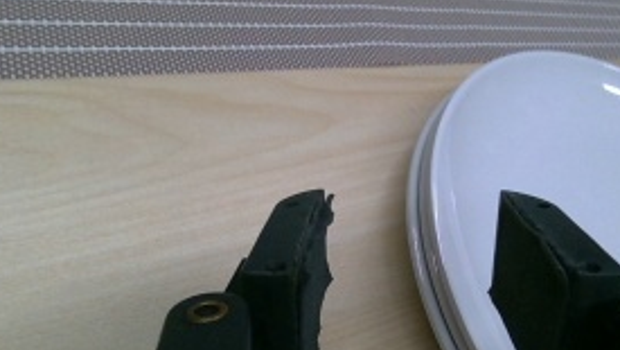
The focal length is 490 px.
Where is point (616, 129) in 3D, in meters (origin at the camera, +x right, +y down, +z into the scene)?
(0.150, -0.023, 0.224)

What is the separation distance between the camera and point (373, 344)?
0.150 meters

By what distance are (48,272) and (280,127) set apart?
3.50 inches

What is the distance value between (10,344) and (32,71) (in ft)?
0.298

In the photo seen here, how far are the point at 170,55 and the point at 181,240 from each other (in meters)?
0.077

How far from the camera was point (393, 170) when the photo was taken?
0.192 meters

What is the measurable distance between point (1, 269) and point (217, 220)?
2.28 inches

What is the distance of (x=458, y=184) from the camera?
175 mm

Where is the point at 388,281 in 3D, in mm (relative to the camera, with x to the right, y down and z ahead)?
(27, 36, 164)

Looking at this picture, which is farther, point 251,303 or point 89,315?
point 89,315

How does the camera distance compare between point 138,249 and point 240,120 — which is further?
point 240,120

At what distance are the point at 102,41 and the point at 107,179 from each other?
5.9 cm

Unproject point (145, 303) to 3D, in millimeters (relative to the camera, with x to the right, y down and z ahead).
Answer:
(-46, 36, 142)

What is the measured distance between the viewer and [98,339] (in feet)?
0.440

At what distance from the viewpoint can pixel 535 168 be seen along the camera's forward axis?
0.203 metres

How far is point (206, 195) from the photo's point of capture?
0.166 metres

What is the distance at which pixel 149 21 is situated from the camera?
0.202 meters

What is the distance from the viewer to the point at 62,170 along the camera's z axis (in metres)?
0.159

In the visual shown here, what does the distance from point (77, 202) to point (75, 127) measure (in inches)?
1.09

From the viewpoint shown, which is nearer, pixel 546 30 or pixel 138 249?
pixel 138 249

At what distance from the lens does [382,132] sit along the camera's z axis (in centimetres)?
20.2

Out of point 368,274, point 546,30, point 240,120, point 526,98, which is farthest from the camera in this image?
point 546,30

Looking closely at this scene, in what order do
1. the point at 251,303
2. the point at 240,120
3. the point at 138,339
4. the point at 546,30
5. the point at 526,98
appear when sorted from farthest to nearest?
the point at 546,30 > the point at 526,98 > the point at 240,120 > the point at 138,339 > the point at 251,303
